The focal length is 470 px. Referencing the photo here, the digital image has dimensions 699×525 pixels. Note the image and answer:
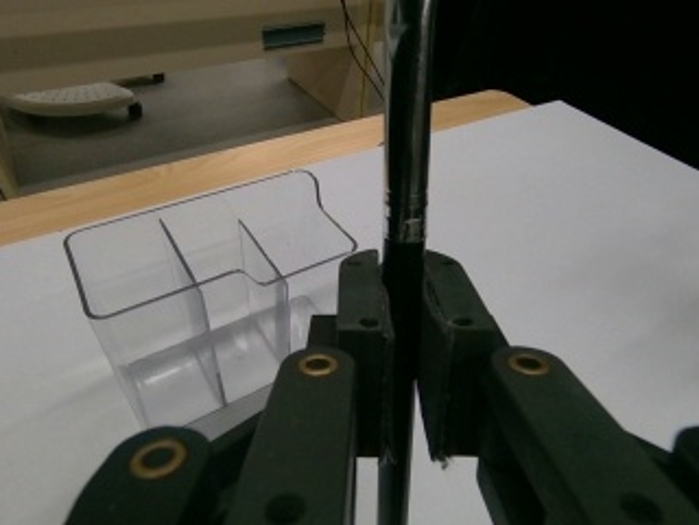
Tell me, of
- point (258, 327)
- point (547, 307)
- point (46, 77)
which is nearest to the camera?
point (258, 327)

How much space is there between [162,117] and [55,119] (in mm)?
377

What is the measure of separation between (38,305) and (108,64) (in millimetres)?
1172

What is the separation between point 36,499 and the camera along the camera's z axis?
0.224 meters

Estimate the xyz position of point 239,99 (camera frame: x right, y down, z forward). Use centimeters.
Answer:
(-45.3, -66.9, 193.6)

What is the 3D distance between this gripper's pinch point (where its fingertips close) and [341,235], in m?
0.143

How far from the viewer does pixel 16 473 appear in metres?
0.232

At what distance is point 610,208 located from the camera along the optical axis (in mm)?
445

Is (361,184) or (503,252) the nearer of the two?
(503,252)

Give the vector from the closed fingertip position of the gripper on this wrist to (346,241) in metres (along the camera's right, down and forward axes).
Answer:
(-0.012, -0.017, 0.139)

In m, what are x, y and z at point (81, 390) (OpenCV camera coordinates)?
(-0.153, 0.073, 0.269)

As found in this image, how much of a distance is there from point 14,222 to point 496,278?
0.405 metres

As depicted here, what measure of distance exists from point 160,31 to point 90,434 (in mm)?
1297

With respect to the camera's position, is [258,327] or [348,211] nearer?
[258,327]

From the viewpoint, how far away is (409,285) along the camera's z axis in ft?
0.246

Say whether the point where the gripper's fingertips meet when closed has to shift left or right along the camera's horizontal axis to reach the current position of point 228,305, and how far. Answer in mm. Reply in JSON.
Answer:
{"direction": "left", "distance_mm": 65}

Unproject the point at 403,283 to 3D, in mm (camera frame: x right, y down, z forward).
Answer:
(8, 3, 75)

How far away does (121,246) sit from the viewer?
0.756 ft

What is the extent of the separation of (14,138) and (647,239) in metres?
1.886

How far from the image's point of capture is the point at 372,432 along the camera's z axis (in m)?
0.078

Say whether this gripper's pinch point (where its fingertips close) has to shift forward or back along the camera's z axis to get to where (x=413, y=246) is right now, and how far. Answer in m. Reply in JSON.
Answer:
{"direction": "back", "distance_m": 0.039}

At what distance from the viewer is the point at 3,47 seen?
110.0 centimetres

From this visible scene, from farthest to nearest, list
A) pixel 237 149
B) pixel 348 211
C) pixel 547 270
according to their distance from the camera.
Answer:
pixel 237 149, pixel 348 211, pixel 547 270

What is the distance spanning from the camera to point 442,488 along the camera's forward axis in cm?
24.2

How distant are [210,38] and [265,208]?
1.288 meters

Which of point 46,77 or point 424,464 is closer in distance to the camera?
point 424,464

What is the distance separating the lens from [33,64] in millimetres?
1156
